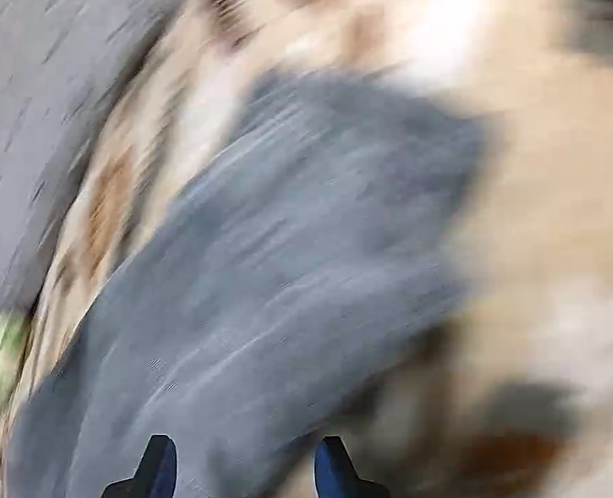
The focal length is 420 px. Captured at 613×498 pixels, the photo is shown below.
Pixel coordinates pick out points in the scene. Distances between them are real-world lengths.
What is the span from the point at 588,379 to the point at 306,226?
0.138 m

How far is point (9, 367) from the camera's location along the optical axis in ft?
1.883

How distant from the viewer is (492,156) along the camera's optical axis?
156 millimetres

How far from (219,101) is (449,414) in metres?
0.290

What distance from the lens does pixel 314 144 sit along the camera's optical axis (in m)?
0.215

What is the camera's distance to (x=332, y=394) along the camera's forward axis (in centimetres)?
16.6

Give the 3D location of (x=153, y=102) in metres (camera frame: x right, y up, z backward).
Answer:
(-0.172, 0.182, -0.459)

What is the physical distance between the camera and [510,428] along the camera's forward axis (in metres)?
0.121

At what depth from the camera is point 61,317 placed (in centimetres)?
47.3

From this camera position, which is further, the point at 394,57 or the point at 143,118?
the point at 143,118

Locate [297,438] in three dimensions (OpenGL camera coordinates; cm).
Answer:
(-0.3, -8.1, -17.0)

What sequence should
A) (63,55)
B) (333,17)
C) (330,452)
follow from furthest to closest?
(63,55) → (333,17) → (330,452)

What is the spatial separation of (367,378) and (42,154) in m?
0.597

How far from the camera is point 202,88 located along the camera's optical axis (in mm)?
370

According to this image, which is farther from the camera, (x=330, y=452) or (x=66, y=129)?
(x=66, y=129)

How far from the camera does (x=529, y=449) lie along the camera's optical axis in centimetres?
11.3

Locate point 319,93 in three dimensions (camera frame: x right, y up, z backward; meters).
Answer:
(0.010, 0.089, -0.229)

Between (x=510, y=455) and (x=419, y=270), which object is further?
(x=419, y=270)

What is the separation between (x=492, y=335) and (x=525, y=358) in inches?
0.61

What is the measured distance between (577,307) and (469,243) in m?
0.048

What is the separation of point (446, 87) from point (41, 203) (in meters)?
0.601

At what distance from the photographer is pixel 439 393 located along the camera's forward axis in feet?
0.468

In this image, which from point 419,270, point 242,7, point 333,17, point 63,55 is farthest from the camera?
point 63,55
